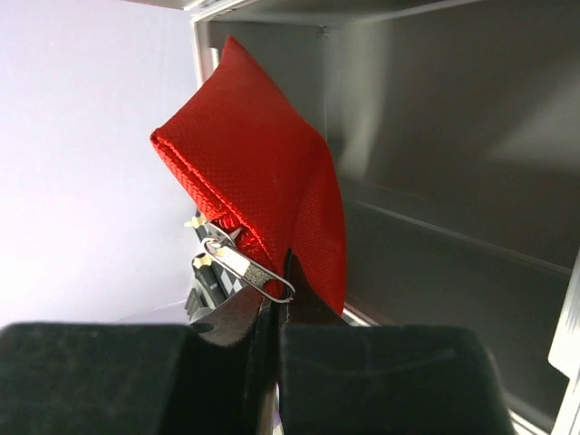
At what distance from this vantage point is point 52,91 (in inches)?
13.73

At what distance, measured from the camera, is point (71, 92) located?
359 millimetres

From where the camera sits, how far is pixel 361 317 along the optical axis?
0.180 metres

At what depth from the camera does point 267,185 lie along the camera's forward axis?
117mm

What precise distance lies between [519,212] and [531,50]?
90 mm

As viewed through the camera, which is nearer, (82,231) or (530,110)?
(530,110)

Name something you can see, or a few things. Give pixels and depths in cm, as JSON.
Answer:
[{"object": "red fabric", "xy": [263, 172], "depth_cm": 11.7}]

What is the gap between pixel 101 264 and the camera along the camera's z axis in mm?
651

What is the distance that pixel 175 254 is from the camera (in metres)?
0.754

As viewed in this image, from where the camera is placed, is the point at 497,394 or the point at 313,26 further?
the point at 313,26

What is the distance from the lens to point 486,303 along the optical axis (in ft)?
0.590

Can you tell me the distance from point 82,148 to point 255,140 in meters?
0.390

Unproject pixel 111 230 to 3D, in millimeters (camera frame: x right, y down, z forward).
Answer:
(-305, 25, 583)

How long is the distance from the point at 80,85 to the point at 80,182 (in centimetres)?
15.2

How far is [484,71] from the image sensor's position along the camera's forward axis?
20.9 cm

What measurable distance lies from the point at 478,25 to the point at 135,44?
1.016 feet

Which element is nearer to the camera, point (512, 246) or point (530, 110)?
point (530, 110)

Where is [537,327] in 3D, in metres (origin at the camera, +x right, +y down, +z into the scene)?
(0.110, 0.051, 0.161)
